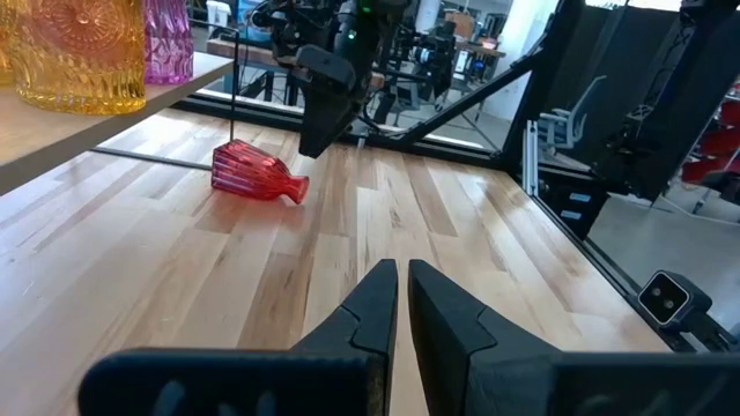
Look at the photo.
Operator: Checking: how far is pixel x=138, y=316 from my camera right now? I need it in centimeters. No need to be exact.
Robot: 27
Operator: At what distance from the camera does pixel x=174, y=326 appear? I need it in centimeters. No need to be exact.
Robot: 27
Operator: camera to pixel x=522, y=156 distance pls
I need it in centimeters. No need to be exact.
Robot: 76
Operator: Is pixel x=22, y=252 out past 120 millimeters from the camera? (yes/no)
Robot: yes
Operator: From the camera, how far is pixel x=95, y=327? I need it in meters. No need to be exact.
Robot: 0.25
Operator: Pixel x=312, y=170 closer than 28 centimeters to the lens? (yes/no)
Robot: no
